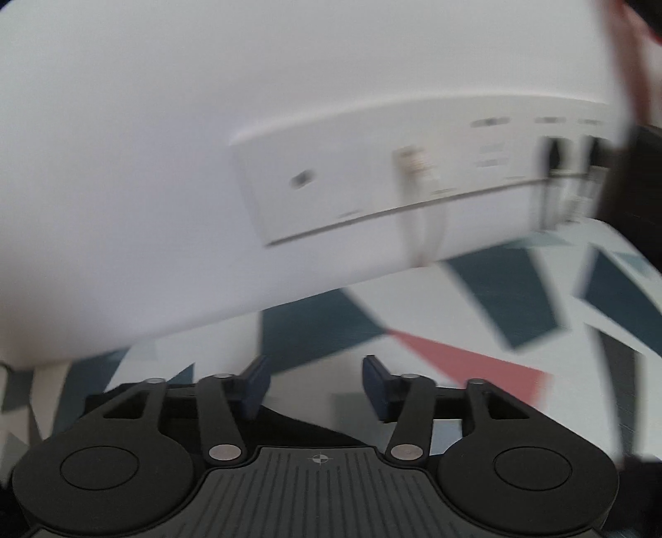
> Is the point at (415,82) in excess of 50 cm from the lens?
no
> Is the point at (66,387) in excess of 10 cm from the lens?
yes
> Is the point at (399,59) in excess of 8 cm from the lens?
yes
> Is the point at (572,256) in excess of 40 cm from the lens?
no
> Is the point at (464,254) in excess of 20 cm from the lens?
yes
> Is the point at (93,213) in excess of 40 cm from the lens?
no
